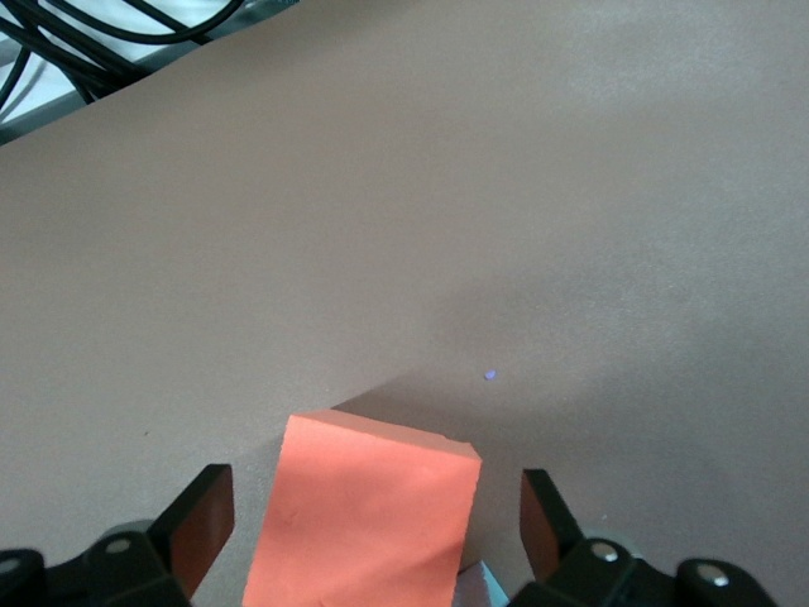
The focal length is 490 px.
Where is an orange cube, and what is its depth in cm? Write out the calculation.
Pixel: (367, 520)
Opposite edges: (268, 504), (463, 546)
Size in pixels = sqrt((463 - 268)^2 + (546 - 504)^2) = 199 px
Real size ≈ 6.1 cm
Depth = focal length * real size / size in pixels = 490 * 6.1 / 199 = 15.0 cm
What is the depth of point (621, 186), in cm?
22.1
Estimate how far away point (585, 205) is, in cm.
22.1
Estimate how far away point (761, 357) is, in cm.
20.4
